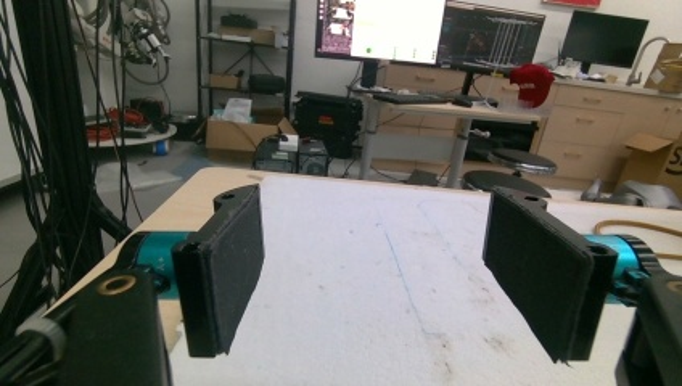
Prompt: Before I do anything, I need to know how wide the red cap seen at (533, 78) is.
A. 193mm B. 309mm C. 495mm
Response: A

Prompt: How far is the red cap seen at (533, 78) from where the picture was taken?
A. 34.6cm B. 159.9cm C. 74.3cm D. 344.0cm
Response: B

